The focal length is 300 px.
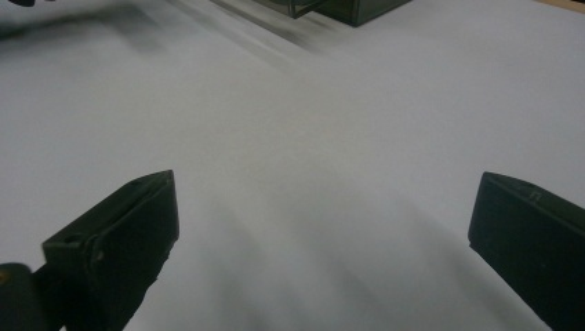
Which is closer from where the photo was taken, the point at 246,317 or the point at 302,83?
the point at 246,317

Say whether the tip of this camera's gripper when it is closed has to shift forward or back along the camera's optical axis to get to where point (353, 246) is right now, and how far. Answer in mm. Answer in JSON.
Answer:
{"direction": "forward", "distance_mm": 30}

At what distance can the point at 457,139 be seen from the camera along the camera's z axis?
18.8 cm

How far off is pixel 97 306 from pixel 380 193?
136 millimetres

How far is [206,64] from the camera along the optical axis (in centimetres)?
25.7

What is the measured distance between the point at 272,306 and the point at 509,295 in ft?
0.33

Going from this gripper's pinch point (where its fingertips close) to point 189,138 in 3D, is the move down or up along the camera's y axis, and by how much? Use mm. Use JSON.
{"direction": "up", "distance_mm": 24}

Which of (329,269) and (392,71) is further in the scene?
(392,71)

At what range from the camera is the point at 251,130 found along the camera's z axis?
20.0 cm

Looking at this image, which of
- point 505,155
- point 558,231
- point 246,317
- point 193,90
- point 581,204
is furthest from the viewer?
point 193,90

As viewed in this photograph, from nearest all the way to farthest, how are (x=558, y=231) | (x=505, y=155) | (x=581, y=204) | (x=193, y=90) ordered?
(x=558, y=231) → (x=581, y=204) → (x=505, y=155) → (x=193, y=90)

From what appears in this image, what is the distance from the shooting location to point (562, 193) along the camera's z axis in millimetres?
159

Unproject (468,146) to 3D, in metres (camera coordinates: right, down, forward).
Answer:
(0.108, -0.011, 0.183)

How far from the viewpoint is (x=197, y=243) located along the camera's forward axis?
0.15 m

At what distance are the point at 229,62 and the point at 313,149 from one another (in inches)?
4.93

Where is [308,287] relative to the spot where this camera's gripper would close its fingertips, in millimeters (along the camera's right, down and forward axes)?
(-2, 47, 18)

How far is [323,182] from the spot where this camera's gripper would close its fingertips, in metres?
0.06

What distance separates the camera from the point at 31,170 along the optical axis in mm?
184

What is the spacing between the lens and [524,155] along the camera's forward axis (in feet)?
0.58

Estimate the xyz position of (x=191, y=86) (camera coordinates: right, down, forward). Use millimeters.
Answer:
(-80, -62, 236)

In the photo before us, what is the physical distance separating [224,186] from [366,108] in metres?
0.11

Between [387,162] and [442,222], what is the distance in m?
0.04

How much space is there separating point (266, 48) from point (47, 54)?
20.7cm

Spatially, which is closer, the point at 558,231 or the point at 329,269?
the point at 558,231

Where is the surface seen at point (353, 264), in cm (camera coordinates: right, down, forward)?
(2.8, 4.5, 13.7)

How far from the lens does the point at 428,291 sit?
0.418 feet

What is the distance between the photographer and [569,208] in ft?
0.22
